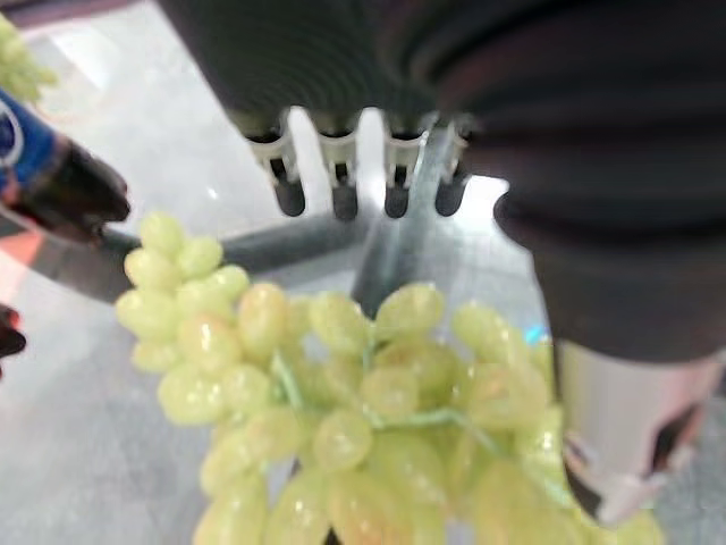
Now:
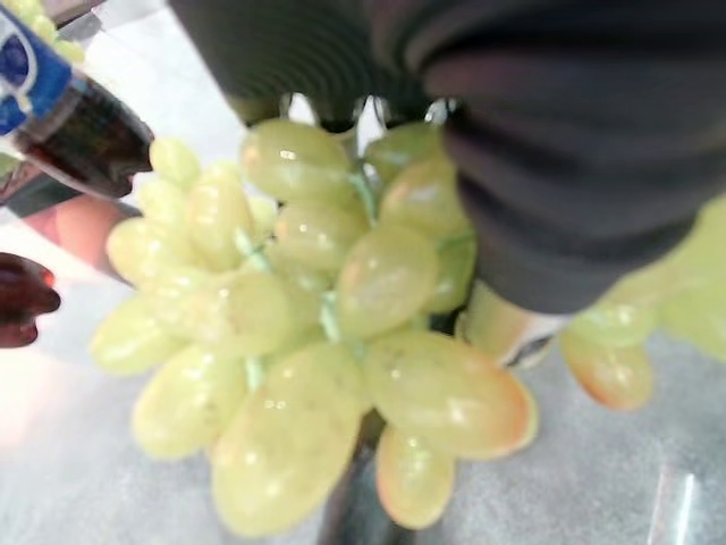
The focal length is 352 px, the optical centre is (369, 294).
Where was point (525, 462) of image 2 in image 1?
hidden
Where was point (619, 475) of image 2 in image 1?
hidden
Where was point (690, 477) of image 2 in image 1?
hidden
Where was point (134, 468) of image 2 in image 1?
[80, 474]
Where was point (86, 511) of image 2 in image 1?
[28, 515]
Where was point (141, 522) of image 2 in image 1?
[86, 528]
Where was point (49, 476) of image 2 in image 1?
out of view
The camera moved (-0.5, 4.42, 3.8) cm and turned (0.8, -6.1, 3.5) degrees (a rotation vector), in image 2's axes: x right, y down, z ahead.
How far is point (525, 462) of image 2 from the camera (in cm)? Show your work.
Same point in image 1: hidden, so can't triangulate
Depth by eye ≈ 44.3 cm
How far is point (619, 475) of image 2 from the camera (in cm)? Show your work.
Same point in image 1: hidden, so can't triangulate
Depth by eye ≈ 41.0 cm
